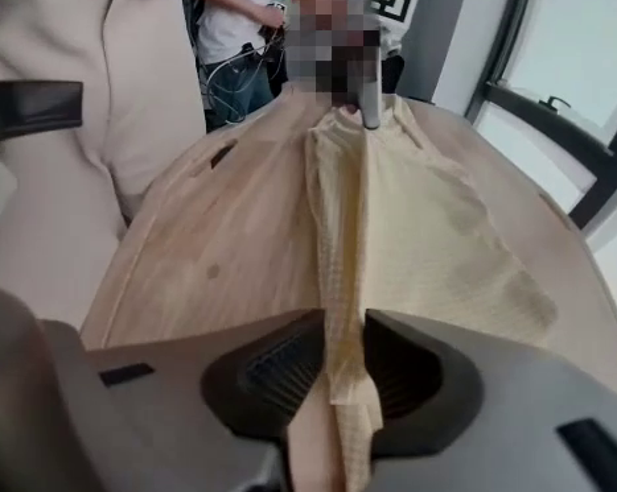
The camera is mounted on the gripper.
Input: please estimate depth for the spot at pixel <494, 248>
A: 153.3 cm
B: 35.0 cm
C: 73.3 cm
D: 16.8 cm
Output: D: 16.8 cm
Input: Between the spot at pixel <227, 296> and the spot at pixel <494, 248>, how far is it?
A: 17.1 cm
B: 27.2 cm
C: 10.7 cm
Output: B: 27.2 cm
Input: Check whether the spot at pixel <490, 252> lies at a greater depth than the spot at pixel <419, 92>.
A: No
B: Yes
Output: A: No
Input: nearer the camera? the spot at pixel <344, 194> or the spot at pixel <431, 240>
A: the spot at pixel <431, 240>
B: the spot at pixel <344, 194>
Output: A: the spot at pixel <431, 240>
Input: If I'm looking through this camera, how far away is the spot at pixel <366, 219>?
A: 3.3 cm
B: 5.8 cm
C: 17.4 cm
D: 10.0 cm
Output: C: 17.4 cm
